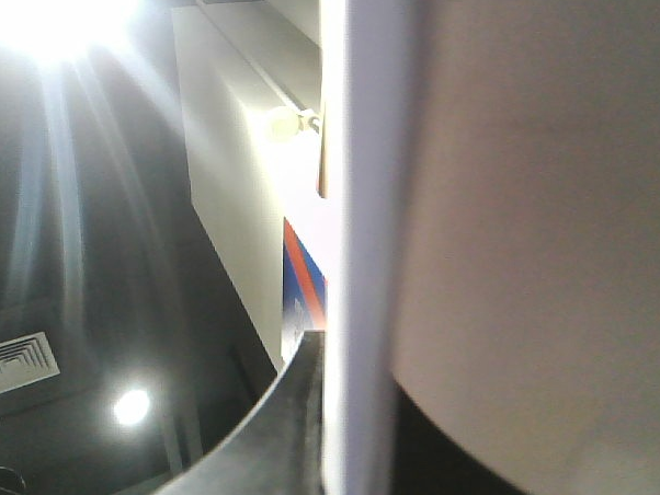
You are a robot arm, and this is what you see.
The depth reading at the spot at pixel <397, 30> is 60 millimeters.
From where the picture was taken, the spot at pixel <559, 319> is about 286 millimeters away.
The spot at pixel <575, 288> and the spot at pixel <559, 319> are 18 millimeters apart.
